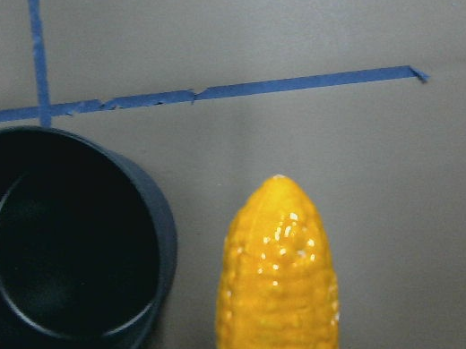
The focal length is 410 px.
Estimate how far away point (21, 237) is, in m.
0.349
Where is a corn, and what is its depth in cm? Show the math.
Position in the image: (280, 289)
Edges: (220, 276), (336, 276)
Size in the image = 336 − 220 = 116 px
Physical size ≈ 5.1 cm
Depth = focal length × physical size / size in the image = 410 × 5.1 / 116 = 18.0 cm
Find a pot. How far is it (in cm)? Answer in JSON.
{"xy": [48, 253], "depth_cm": 34.8}
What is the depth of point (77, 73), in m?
0.355
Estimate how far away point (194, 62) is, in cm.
35.2
